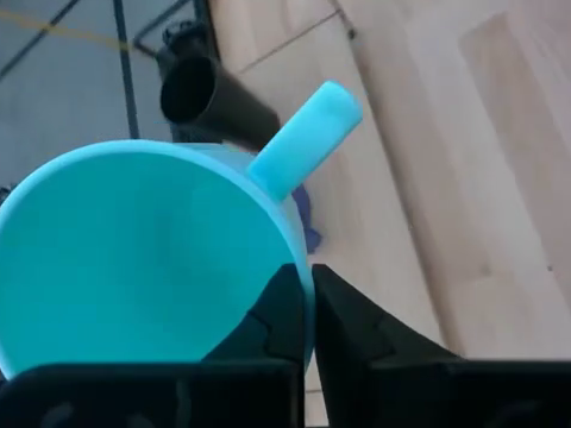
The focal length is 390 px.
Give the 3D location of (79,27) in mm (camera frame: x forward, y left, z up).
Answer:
(2371, 1303, 1175)

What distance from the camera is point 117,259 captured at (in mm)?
129

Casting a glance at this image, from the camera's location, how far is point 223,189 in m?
0.137

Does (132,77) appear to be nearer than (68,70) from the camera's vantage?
Yes

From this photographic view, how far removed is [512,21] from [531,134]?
0.392 ft

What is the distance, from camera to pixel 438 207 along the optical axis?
407mm

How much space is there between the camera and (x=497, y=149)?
1.267 feet

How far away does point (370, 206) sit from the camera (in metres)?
0.397

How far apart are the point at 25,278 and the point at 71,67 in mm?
2752

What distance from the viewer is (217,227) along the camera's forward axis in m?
0.141

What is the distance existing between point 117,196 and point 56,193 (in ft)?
0.070

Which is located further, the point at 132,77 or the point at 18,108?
the point at 18,108

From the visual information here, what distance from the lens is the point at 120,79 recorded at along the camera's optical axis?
207.2cm

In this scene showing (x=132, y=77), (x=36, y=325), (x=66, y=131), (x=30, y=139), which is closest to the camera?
(x=36, y=325)

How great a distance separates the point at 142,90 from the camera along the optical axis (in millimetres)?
1965

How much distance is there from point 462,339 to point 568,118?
8.98 inches

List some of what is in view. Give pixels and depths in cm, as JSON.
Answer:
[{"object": "handle", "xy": [302, 131], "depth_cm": 9.8}]

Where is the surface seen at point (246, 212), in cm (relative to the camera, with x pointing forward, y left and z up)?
(13.7, 1.4, 0.1)
